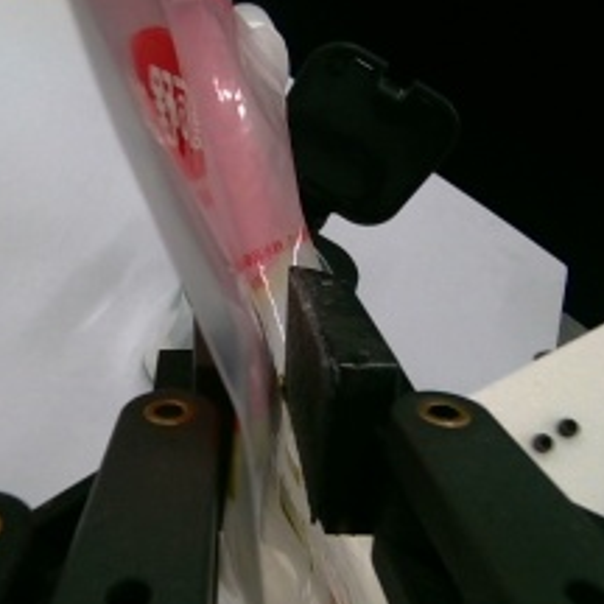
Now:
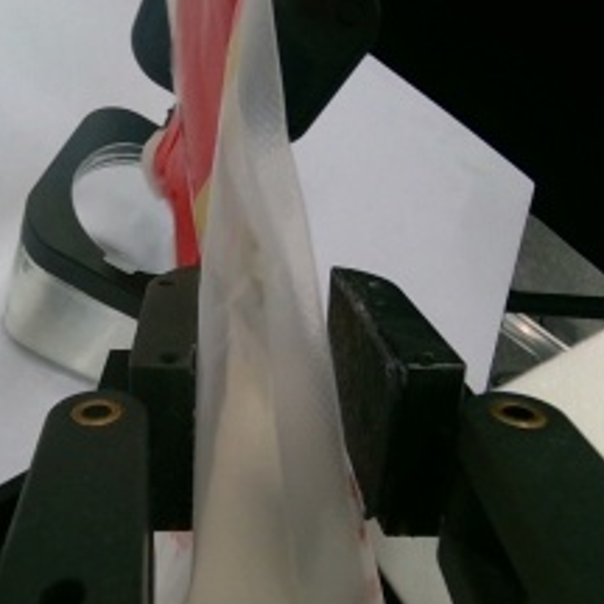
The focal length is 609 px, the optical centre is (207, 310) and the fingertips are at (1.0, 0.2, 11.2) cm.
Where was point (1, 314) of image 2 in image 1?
[140, 364]
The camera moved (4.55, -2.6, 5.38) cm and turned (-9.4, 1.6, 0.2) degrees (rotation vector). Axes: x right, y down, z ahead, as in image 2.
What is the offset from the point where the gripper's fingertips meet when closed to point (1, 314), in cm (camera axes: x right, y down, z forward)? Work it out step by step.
In image 1: (140, 364)
Lens distortion: small
With the camera's turn undone = (140, 364) rotated by (9.4, -1.6, -0.2) degrees = (123, 264)
Disparity in x = 123 - 1 = 122 px
Pixels from centre = 123 - 207 = -84 px
Depth = (focal length * move right - pixels from centre * move ahead) / disparity = (609 * 4.55 - (-84) * 5.38) / 122 = (2770.95 - (-451.92)) / 122 = 3222.87 / 122 = 26.4 cm
Right of the camera = (x - centre x) * depth / focal length = (1 - 207) * 26.4 / 609 = -8.9 cm
Down from the camera = (y - centre y) * depth / focal length = (314 - 310) * 26.4 / 609 = 0.2 cm
Offset = (right, down, depth) - fingertips = (-8.9, 0.2, 26.4) - (1.0, 0.2, 11.2) = (-9.9, 0.0, 15.2) cm
Would the fingertips close on that exact spot? no
